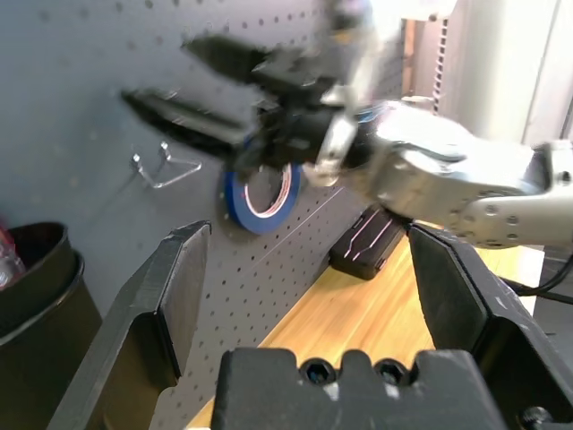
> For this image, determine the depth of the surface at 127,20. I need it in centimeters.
~24.4cm.
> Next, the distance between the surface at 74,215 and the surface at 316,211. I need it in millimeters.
~333mm.
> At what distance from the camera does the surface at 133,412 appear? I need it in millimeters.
~74mm.
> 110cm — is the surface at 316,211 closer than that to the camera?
Yes.
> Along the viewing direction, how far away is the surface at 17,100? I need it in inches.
~8.0in.
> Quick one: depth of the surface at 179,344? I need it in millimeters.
~91mm.
